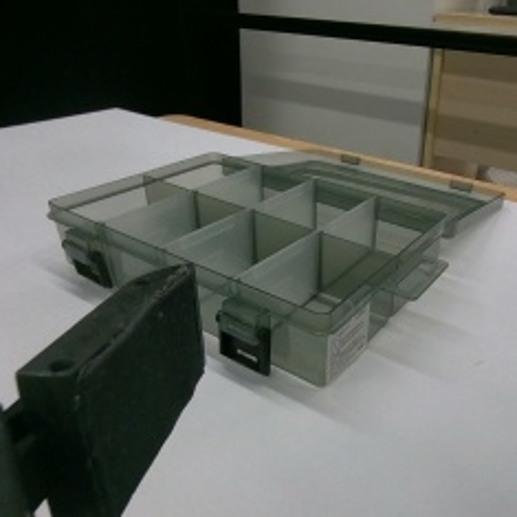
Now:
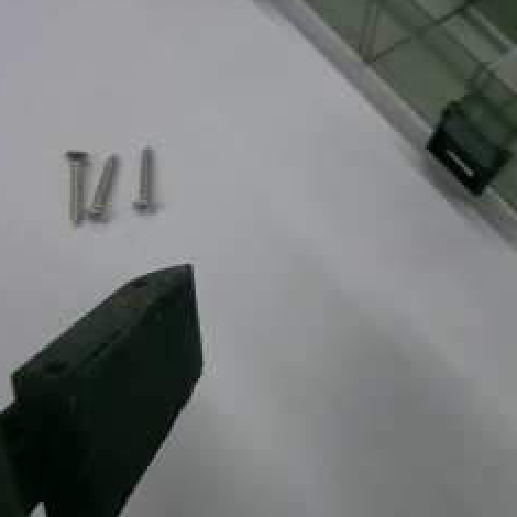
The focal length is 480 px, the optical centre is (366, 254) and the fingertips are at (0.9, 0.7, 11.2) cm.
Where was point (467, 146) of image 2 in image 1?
[238, 335]
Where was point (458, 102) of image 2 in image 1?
[225, 308]
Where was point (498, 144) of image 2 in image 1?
[254, 324]
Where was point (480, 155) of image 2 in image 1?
[249, 337]
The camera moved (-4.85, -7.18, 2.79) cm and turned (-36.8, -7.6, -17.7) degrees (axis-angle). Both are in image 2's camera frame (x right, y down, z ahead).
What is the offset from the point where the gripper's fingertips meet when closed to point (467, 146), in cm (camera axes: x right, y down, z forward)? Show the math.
Same point in image 1: (238, 335)
Lens distortion: small
Corrected for the turn = (238, 335) rotated by (36.8, 7.6, 17.7) degrees = (325, -26)
Disparity in y = -26 - 146 = -172 px
Pixels from centre = -26 - 254 = -280 px
Depth = (focal length * move down - pixels from centre * move ahead) / disparity = (480 * (-7.18) - (-280) * 2.79) / (-172) = (-3446.4 - (-781.2)) / (-172) = -2665.2 / (-172) = 15.5 cm
Right of the camera = (x - centre x) * depth / focal length = (467 - 366) * 15.5 / 480 = 3.3 cm
Down from the camera = (y - centre y) * depth / focal length = (146 - 254) * 15.5 / 480 = -3.5 cm
Offset = (right, down, depth) - fingertips = (3.3, -3.5, 15.5) - (0.9, 0.7, 11.2) = (2.4, -4.2, 4.3) cm
Is that point where the fingertips would close? no
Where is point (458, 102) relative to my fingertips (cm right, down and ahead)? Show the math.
Same point in image 1: (225, 308)
Lens distortion: small
Corrected for the turn = (225, 308) rotated by (36.8, 7.6, 17.7) degrees = (317, -65)
Disparity in y = -65 - 102 = -167 px
Pixels from centre = -65 - 254 = -319 px
Depth = (focal length * move down - pixels from centre * move ahead) / disparity = (480 * (-7.18) - (-319) * 2.79) / (-167) = (-3446.4 - (-890.01)) / (-167) = -2556.39 / (-167) = 15.3 cm
Right of the camera = (x - centre x) * depth / focal length = (458 - 366) * 15.3 / 480 = 2.9 cm
Down from the camera = (y - centre y) * depth / focal length = (102 - 254) * 15.3 / 480 = -4.8 cm
Offset = (right, down, depth) - fingertips = (2.9, -4.8, 15.3) - (0.9, 0.7, 11.2) = (2.0, -5.5, 4.1) cm
Is that point where the fingertips would close? no
